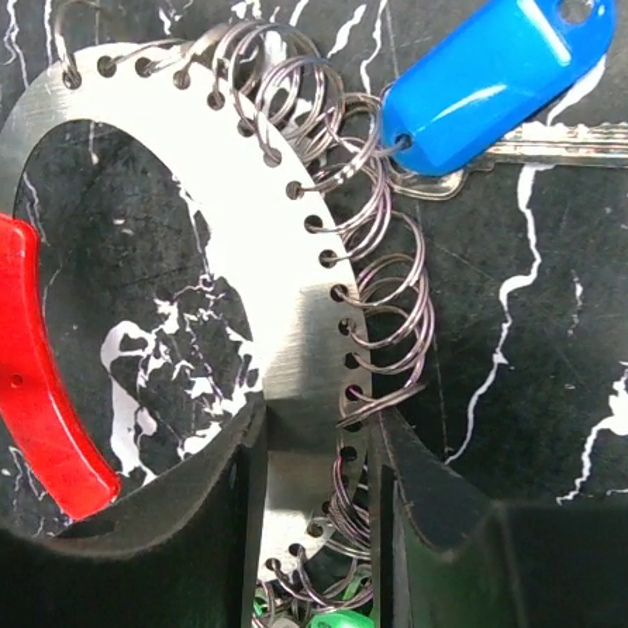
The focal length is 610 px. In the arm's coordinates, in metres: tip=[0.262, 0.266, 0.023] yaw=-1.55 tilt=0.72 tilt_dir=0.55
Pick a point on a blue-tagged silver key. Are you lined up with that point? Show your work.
Blue-tagged silver key: at (492, 78)
Where the gripper would land if it went straight down: (318, 416)
Gap right in the picture ≈ 0.039 m
Gap up in the picture ≈ 0.074 m
Picture right, in the arm's axes = (cos(yaw), sin(yaw)) = (cos(-1.55), sin(-1.55)) = (0.021, -1.000)
Picture up, in the arm's axes = (-sin(yaw), cos(yaw)) = (1.000, 0.021)
Move = gap right × picture right + gap up × picture up = 0.039 × (0.021, -1.000) + 0.074 × (1.000, 0.021) = (0.075, -0.037) m
Goal = tip + move = (0.262, 0.266) + (0.075, -0.037) = (0.337, 0.229) m
Distance to move = √(0.075² + (-0.037)²) = 0.084 m
Lined up (within 0.02 m)? 0.084 ≥ 0.02, so no
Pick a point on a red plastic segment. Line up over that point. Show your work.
Red plastic segment: at (27, 359)
Where the gripper would land if it went straight down: (318, 416)
Gap right in the picture ≈ -0.062 m
Gap up in the picture ≈ 0.015 m
Picture right, in the arm's axes = (cos(yaw), sin(yaw)) = (cos(-1.55), sin(-1.55)) = (0.021, -1.000)
Picture up, in the arm's axes = (-sin(yaw), cos(yaw)) = (1.000, 0.021)
Move = gap right × picture right + gap up × picture up = -0.062 × (0.021, -1.000) + 0.015 × (1.000, 0.021) = (0.014, 0.062) m
Goal = tip + move = (0.262, 0.266) + (0.014, 0.062) = (0.276, 0.328) m
Distance to move = √(0.014² + 0.062²) = 0.064 m
Lined up before moving (within 0.02 m)? 0.064 ≥ 0.02, so no
